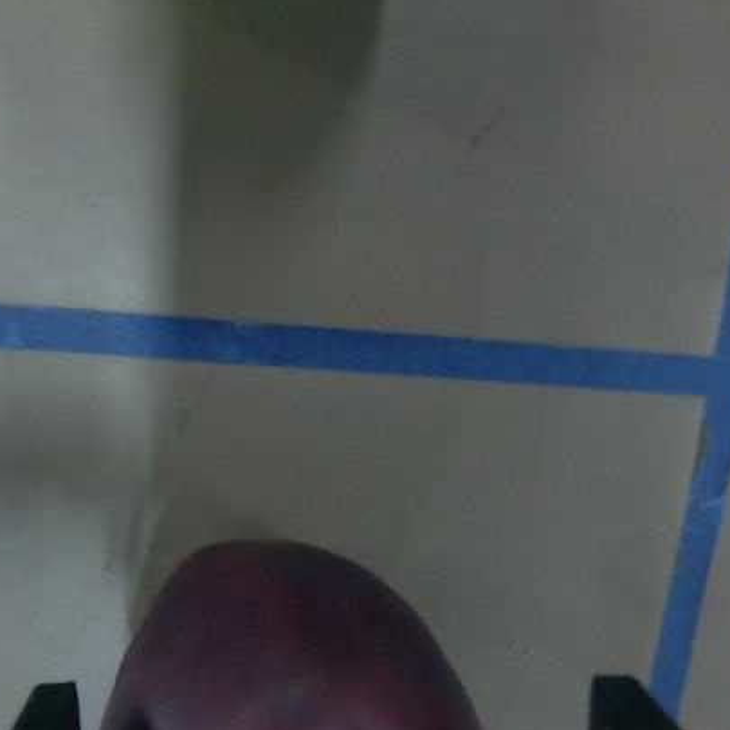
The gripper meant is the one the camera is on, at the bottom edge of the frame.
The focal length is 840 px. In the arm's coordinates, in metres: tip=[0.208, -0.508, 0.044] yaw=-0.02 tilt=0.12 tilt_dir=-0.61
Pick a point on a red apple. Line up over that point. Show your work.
Red apple: at (285, 696)
Where the gripper would land: (329, 697)
Offset right in the picture ≈ -0.010 m
Offset up in the picture ≈ 0.009 m
Picture right, in the arm's axes = (cos(yaw), sin(yaw)) = (cos(-0.02), sin(-0.02)) = (1.000, -0.020)
Picture up, in the arm's axes = (-sin(yaw), cos(yaw)) = (0.020, 1.000)
Move = offset right × picture right + offset up × picture up = -0.010 × (1.000, -0.020) + 0.009 × (0.020, 1.000) = (-0.010, 0.009) m
Target = tip + move = (0.208, -0.508) + (-0.010, 0.009) = (0.198, -0.499) m
Length of the move = √((-0.010)² + 0.009²) = 0.013 m
Lined up before moving (within 0.02 m)? 0.013 < 0.02, so yes
